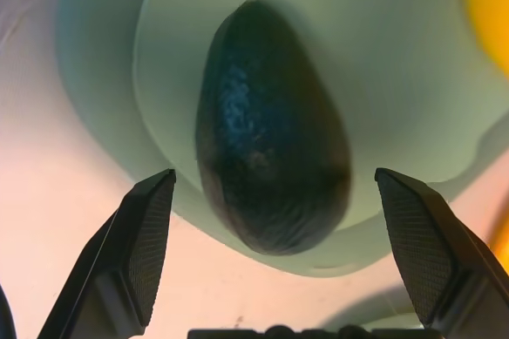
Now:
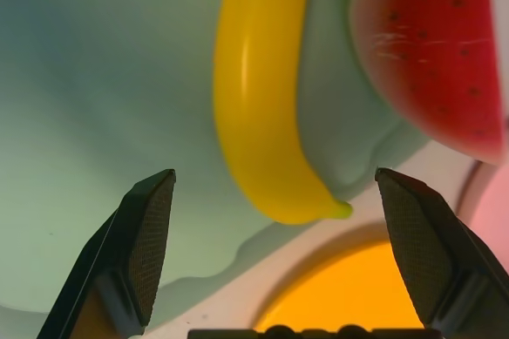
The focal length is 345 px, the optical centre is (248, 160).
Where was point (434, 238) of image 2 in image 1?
on the gripper
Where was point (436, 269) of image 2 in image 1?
on the gripper
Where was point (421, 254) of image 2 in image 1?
on the gripper
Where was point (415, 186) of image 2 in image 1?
on the gripper
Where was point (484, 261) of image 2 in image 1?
on the gripper
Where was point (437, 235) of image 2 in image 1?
on the gripper
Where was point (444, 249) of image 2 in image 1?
on the gripper
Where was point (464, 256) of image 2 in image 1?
on the gripper
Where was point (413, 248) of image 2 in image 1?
on the gripper
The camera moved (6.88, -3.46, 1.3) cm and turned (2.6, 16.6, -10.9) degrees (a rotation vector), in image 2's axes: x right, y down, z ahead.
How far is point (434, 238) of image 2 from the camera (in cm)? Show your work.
Same point in image 1: it moves with the camera, so can't triangulate
Depth: about 8.7 cm
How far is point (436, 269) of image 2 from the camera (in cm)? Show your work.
Same point in image 1: it moves with the camera, so can't triangulate
Depth: about 8.6 cm
